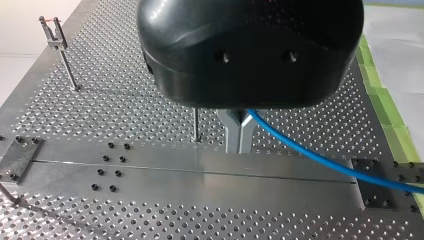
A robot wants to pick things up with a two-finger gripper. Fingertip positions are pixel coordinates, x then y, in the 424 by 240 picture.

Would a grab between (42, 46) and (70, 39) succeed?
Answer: No

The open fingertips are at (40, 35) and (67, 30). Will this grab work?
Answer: Yes

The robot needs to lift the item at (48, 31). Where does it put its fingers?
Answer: [[38, 41], [67, 25]]

